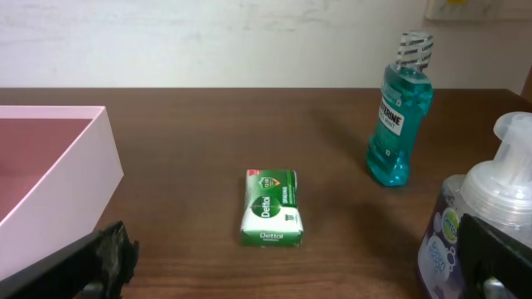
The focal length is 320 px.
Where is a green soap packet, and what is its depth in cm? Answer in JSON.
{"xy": [271, 227], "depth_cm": 28.5}
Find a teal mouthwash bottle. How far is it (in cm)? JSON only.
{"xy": [405, 88], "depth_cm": 33.0}
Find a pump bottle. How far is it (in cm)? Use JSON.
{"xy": [499, 195], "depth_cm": 19.2}
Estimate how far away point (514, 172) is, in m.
0.19
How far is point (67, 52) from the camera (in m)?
0.57
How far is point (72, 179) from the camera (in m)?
0.26
